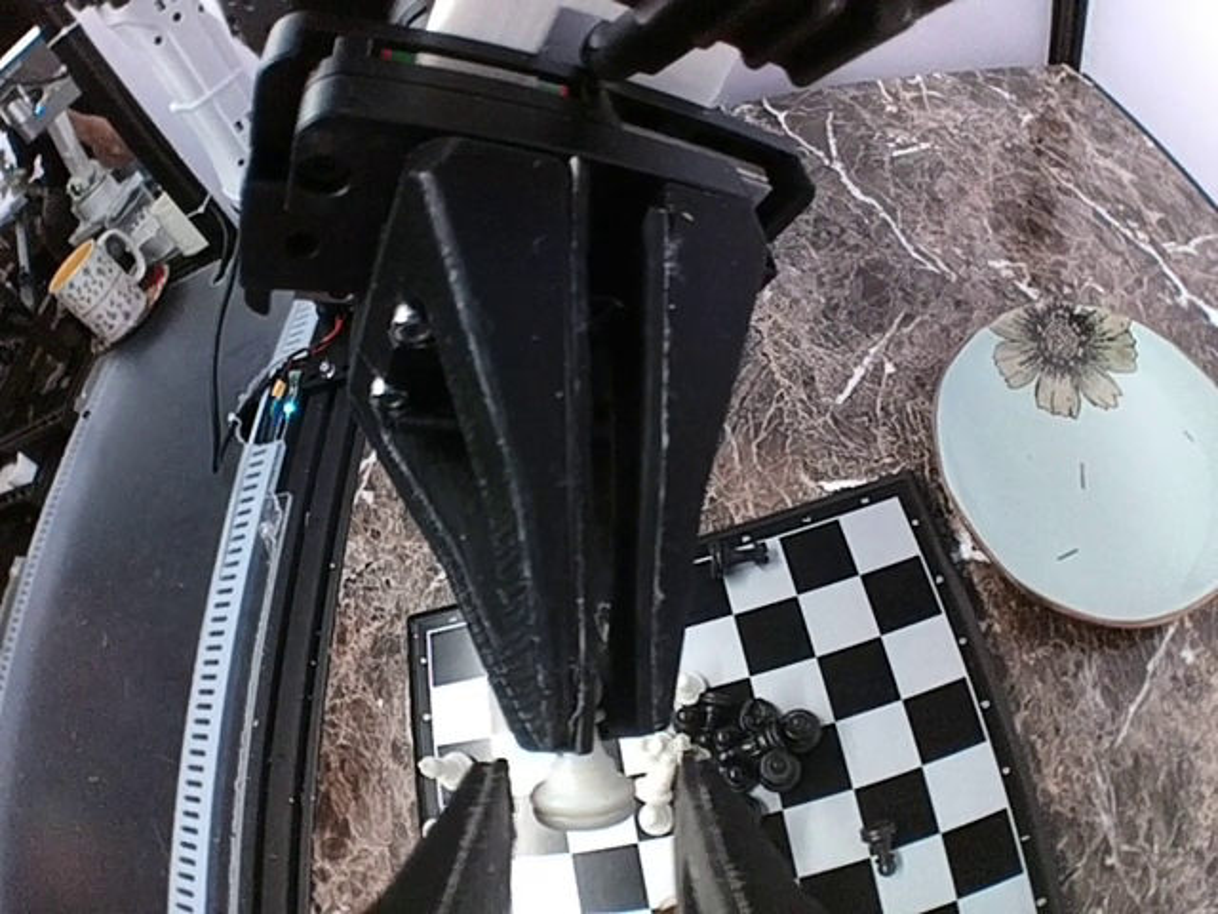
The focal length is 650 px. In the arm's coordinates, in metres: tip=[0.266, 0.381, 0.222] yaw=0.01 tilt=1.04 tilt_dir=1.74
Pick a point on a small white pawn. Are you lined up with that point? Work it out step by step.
Small white pawn: pixel (695, 686)
Going straight down, the gripper lands at: (593, 789)
Gap right in the picture: about -0.003 m
Gap up in the picture: about 0.057 m
Picture right, in the arm's axes = (cos(yaw), sin(yaw)) = (cos(0.01), sin(0.01)) = (1.000, 0.010)
Picture up, in the arm's axes = (-sin(yaw), cos(yaw)) = (-0.010, 1.000)
Move = gap right * picture right + gap up * picture up = -0.003 * (1.000, 0.010) + 0.057 * (-0.010, 1.000) = (-0.004, 0.057) m
Target = tip + move = (0.266, 0.381) + (-0.004, 0.057) = (0.262, 0.438) m
Length of the move = sqrt((-0.004)^2 + 0.057^2) = 0.057 m
Lined up (within 0.02 m)? 0.057 >= 0.02, so no
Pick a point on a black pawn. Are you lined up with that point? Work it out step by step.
Black pawn: pixel (781, 770)
Going straight down, the gripper lands at: (593, 789)
Gap right in the picture: about 0.031 m
Gap up in the picture: about 0.016 m
Picture right, in the arm's axes = (cos(yaw), sin(yaw)) = (cos(0.01), sin(0.01)) = (1.000, 0.010)
Picture up, in the arm's axes = (-sin(yaw), cos(yaw)) = (-0.010, 1.000)
Move = gap right * picture right + gap up * picture up = 0.031 * (1.000, 0.010) + 0.016 * (-0.010, 1.000) = (0.031, 0.016) m
Target = tip + move = (0.266, 0.381) + (0.031, 0.016) = (0.297, 0.397) m
Length of the move = sqrt(0.031^2 + 0.016^2) = 0.035 m
Lined up (within 0.02 m)? 0.035 >= 0.02, so no
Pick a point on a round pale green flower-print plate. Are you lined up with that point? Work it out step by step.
Round pale green flower-print plate: pixel (1076, 423)
Going straight down, the gripper lands at: (593, 789)
Gap right in the picture: about 0.225 m
Gap up in the picture: about 0.169 m
Picture right, in the arm's axes = (cos(yaw), sin(yaw)) = (cos(0.01), sin(0.01)) = (1.000, 0.010)
Picture up, in the arm's axes = (-sin(yaw), cos(yaw)) = (-0.010, 1.000)
Move = gap right * picture right + gap up * picture up = 0.225 * (1.000, 0.010) + 0.169 * (-0.010, 1.000) = (0.223, 0.171) m
Target = tip + move = (0.266, 0.381) + (0.223, 0.171) = (0.489, 0.552) m
Length of the move = sqrt(0.223^2 + 0.171^2) = 0.281 m
Lined up (within 0.02 m)? 0.281 >= 0.02, so no
